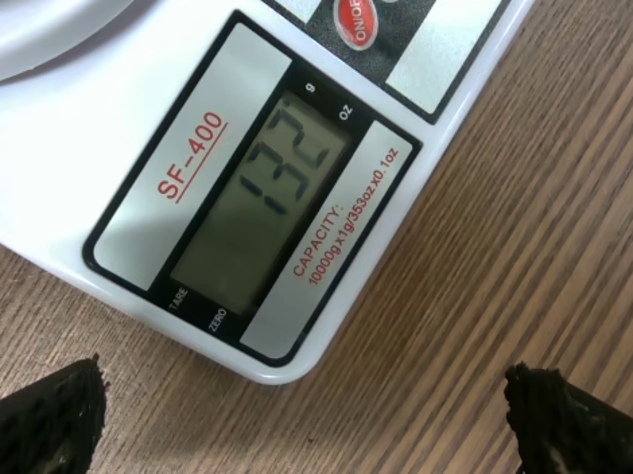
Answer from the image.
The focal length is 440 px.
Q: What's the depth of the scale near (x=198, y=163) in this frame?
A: I'd estimate 10.1cm.
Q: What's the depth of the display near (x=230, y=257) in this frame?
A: I'd estimate 10.4cm.
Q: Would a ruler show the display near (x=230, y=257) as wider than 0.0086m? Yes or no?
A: yes
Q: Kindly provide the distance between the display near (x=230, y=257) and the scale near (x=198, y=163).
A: Estimated: 2.3cm.
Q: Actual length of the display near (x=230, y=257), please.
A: 5.1cm or so.
